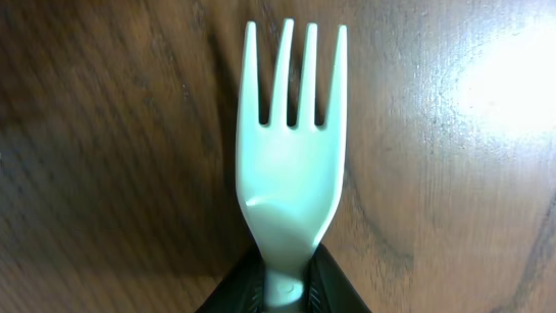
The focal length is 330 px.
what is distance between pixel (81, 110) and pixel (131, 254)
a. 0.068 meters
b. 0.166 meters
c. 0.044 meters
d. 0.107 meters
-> c
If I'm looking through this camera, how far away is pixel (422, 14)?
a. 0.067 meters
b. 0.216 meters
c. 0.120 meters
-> a
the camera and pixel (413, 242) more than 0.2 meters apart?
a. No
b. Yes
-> a
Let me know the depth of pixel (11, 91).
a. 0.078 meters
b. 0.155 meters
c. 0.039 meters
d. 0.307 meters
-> a
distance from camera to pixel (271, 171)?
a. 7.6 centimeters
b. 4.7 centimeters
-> a
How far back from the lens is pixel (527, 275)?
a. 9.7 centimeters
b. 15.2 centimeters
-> a
